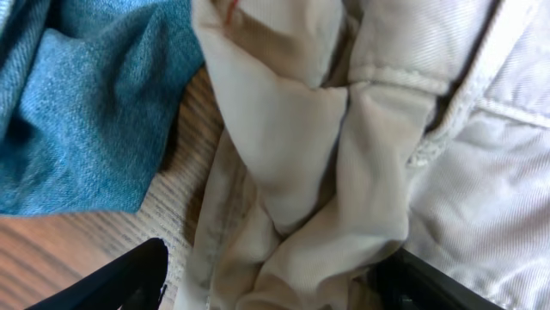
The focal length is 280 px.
end effector tip to the cloth at pixel column 101, row 57 distance - 7.8cm.
